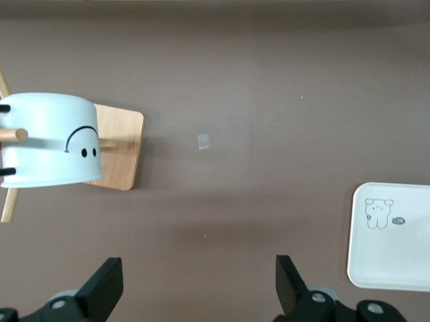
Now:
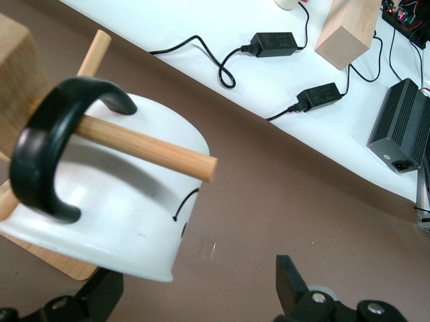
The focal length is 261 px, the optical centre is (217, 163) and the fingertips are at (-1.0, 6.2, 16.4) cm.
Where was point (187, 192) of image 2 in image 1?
[68, 134]
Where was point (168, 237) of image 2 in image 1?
[67, 161]
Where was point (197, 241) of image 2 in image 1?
[191, 136]
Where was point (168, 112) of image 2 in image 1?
[30, 97]
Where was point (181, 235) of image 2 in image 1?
[82, 156]
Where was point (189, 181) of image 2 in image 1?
[69, 127]
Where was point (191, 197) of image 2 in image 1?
[75, 134]
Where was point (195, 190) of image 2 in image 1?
[78, 129]
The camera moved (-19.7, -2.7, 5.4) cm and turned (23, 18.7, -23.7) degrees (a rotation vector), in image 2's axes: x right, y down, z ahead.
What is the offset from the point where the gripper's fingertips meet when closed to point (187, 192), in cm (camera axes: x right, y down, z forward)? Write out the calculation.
In image 1: (68, 134)
Lens distortion: small
Corrected for the turn = (68, 134) rotated by (-23, -18.7, 23.7) degrees = (-60, 150)
Disparity in x = -60 - 187 = -247 px
Pixels from centre = -60 - 217 = -277 px
Depth = (focal length · move right - pixels from centre · move ahead) / disparity = (261 · (-19.7) - (-277) · 5.4) / (-247) = (-5141.7 - (-1495.8)) / (-247) = -3645.9 / (-247) = 14.8 cm
Right of the camera = (x - centre x) · depth / focal length = (187 - 217) · 14.8 / 261 = -1.7 cm
Down from the camera = (y - centre y) · depth / focal length = (192 - 163) · 14.8 / 261 = 1.6 cm
Offset = (right, down, depth) - fingertips = (-1.7, 1.6, 14.8) - (-1.0, 6.2, 16.4) = (-0.7, -4.6, -1.6) cm
Between the fingers? no
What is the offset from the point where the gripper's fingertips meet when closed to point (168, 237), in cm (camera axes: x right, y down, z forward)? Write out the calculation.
In image 1: (67, 161)
Lens distortion: small
Corrected for the turn = (67, 161) rotated by (-23, -18.7, 23.7) degrees = (-90, 178)
Disparity in x = -90 - 168 = -258 px
Pixels from centre = -90 - 217 = -307 px
Depth = (focal length · move right - pixels from centre · move ahead) / disparity = (261 · (-19.7) - (-307) · 5.4) / (-258) = (-5141.7 - (-1657.8)) / (-258) = -3483.9 / (-258) = 13.5 cm
Right of the camera = (x - centre x) · depth / focal length = (168 - 217) · 13.5 / 261 = -2.5 cm
Down from the camera = (y - centre y) · depth / focal length = (237 - 163) · 13.5 / 261 = 3.8 cm
Offset = (right, down, depth) - fingertips = (-2.5, 3.8, 13.5) - (-1.0, 6.2, 16.4) = (-1.5, -2.4, -2.9) cm
Between the fingers? no
